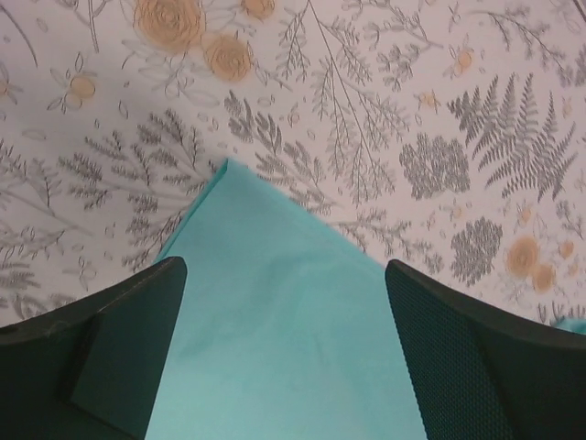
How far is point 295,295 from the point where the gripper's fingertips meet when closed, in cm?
13.1

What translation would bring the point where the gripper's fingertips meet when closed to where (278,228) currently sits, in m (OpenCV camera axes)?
(-0.004, -0.014, 0.110)

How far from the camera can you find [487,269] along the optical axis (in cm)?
32.8

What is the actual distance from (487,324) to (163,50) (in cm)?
22.0

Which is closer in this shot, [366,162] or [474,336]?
[474,336]

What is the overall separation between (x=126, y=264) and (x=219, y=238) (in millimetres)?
62

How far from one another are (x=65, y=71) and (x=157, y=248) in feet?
0.383

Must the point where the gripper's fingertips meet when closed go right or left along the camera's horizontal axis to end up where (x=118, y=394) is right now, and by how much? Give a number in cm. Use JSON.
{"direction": "left", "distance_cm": 4.2}

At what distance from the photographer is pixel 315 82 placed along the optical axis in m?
0.246

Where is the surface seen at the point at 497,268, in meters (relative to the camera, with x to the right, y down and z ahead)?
(0.198, 0.042, 0.332)

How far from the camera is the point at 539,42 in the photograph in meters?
0.295

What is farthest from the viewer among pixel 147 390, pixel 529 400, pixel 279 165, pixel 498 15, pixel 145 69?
pixel 498 15

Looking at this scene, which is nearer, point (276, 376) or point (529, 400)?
point (529, 400)

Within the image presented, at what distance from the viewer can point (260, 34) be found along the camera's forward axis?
0.229 m

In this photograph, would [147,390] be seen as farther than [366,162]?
No

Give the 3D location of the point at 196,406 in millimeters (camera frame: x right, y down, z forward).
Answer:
(-67, 138, 269)

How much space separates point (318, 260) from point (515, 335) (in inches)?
8.08

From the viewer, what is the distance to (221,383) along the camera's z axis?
27.1 centimetres

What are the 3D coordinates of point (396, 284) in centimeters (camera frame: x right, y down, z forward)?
(4.1, 2.3, 13.5)

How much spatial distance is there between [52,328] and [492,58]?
1.106ft

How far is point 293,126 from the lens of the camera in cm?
24.8

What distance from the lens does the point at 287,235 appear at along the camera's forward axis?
263 mm

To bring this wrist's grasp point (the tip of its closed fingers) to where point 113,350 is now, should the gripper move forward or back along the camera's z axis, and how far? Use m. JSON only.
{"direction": "back", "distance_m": 0.059}

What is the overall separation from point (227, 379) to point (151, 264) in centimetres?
10.7

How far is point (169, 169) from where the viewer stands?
9.04 inches

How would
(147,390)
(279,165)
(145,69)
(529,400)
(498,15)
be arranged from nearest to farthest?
(529,400), (147,390), (145,69), (279,165), (498,15)

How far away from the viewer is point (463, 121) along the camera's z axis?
0.945ft
